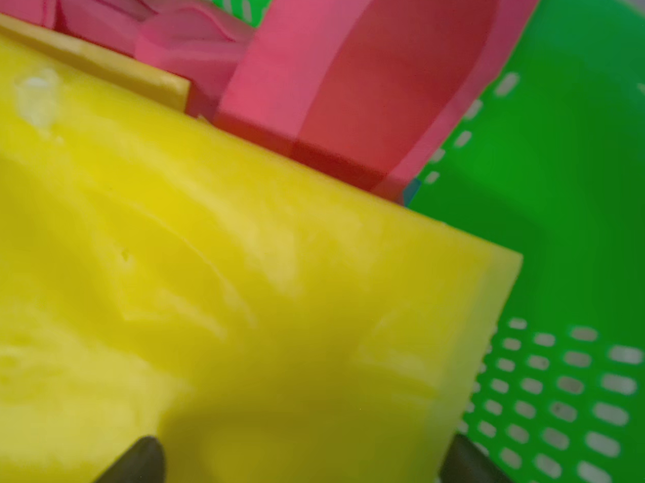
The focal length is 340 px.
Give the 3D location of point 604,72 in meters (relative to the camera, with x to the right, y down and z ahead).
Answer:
(0.072, -0.041, 0.093)

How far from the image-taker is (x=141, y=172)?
0.099m

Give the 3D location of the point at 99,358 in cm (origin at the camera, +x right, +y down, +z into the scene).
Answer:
(-7.0, 3.4, 10.3)

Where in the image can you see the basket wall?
(616,185)

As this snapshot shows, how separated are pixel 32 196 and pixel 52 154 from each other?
0.014m

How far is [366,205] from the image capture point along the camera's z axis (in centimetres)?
10.0

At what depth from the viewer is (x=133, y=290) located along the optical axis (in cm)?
10.3

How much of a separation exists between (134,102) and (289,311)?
0.073m

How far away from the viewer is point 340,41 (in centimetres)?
10.3

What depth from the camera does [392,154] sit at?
125mm

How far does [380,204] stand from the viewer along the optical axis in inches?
3.96

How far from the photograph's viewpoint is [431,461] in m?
0.103

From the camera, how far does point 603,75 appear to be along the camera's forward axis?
0.308 ft

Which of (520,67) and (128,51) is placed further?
(128,51)

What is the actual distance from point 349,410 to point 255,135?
0.090m

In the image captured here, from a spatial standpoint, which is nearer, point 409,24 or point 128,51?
point 409,24

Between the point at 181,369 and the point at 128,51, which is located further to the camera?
the point at 128,51

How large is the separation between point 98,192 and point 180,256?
0.100 ft
